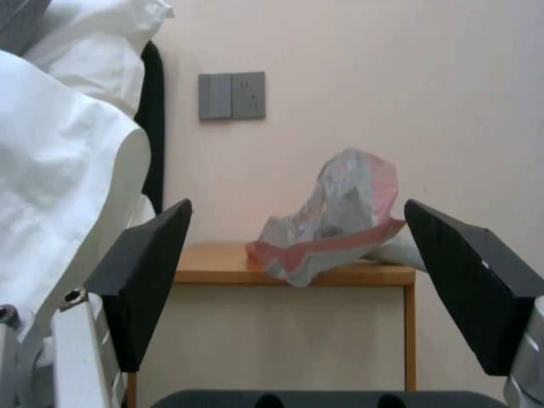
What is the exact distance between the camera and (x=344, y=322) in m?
0.353

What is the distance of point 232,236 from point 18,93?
54.1 cm

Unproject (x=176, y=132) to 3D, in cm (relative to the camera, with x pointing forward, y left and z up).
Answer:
(70.6, 24.5, 13.5)

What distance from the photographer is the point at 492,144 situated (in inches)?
26.24

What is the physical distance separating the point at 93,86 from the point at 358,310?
54.3 centimetres

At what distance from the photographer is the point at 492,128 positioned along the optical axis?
0.667 metres

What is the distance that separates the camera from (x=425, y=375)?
66.5 cm

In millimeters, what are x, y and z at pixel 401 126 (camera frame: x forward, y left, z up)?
(679, -316, 143)

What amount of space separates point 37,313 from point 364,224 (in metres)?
0.248

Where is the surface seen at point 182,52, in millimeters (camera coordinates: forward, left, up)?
(708, 230, 291)

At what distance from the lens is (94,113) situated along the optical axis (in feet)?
0.621

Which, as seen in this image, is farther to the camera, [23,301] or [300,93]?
[300,93]

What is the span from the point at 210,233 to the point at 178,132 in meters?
0.208

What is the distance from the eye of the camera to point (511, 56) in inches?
26.24

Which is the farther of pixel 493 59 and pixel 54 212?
pixel 493 59

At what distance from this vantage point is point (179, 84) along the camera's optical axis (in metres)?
0.707

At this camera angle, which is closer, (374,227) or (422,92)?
(374,227)

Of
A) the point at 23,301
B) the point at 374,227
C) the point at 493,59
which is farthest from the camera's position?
the point at 493,59

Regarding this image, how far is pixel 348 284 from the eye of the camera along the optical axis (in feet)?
1.111

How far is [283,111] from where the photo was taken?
0.695m

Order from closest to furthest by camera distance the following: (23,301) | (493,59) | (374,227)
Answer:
1. (23,301)
2. (374,227)
3. (493,59)

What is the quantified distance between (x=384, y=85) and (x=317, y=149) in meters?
0.204

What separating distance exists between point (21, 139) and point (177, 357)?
0.891ft
